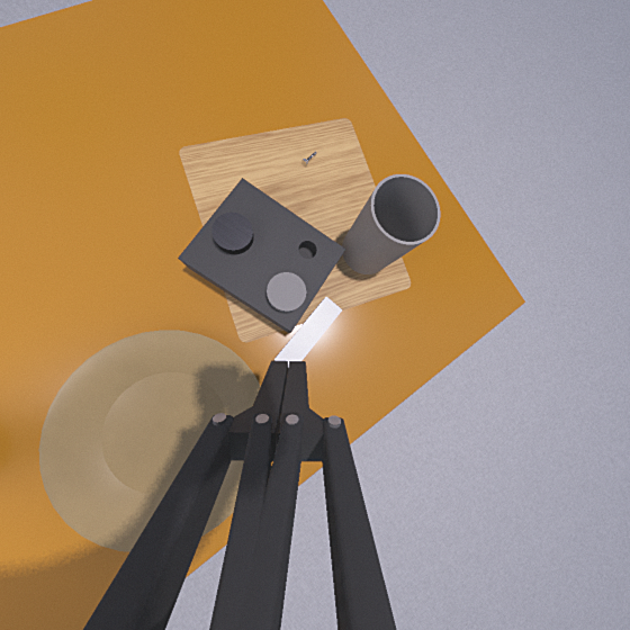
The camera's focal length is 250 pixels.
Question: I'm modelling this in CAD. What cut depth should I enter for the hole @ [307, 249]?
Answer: 0.02 metres

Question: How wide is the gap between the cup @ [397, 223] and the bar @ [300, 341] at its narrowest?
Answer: 0.06 metres

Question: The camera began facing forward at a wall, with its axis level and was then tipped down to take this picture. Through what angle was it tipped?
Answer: 79 degrees

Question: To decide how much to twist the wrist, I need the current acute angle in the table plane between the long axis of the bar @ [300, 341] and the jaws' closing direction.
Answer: 53 degrees

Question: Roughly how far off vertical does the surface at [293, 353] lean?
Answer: 90 degrees

